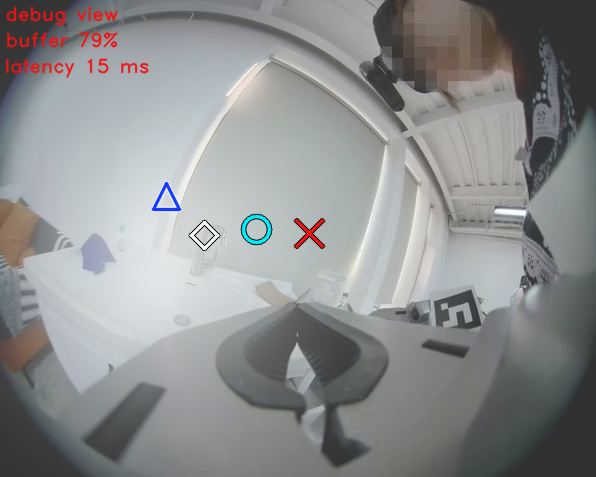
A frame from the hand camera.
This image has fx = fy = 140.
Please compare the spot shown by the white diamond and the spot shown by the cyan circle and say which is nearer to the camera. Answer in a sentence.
In this photo, of the spot shown by the white diamond and the spot shown by the cyan circle, the one closer to the camera is the spot shown by the white diamond.
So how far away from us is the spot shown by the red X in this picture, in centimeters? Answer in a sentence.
From where the picture was taken, the spot shown by the red X is about 108.1 cm away.
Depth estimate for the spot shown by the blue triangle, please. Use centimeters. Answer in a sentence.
The range from the camera to the spot shown by the blue triangle is 54.1 cm.
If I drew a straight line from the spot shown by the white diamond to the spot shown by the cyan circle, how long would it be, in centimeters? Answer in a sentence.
As the crow flies, the spot shown by the white diamond to the spot shown by the cyan circle is 38.2 cm.
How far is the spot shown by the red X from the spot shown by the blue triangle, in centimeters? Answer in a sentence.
The spot shown by the red X and the spot shown by the blue triangle sit about 93.9 cm from each other.
